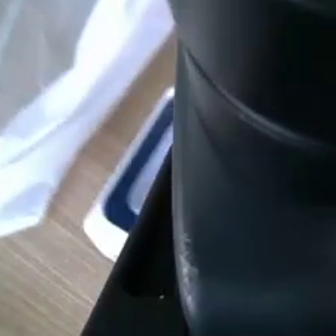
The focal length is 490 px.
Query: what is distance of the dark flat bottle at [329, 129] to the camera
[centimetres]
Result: 4.7 centimetres
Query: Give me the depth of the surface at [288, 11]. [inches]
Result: 1.4 inches
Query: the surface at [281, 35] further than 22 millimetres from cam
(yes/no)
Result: Yes
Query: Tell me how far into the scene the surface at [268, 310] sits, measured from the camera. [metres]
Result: 0.064 metres
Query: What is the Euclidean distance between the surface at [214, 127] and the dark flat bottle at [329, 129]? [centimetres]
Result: 1.9 centimetres
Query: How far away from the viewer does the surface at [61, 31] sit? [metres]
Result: 0.429 metres
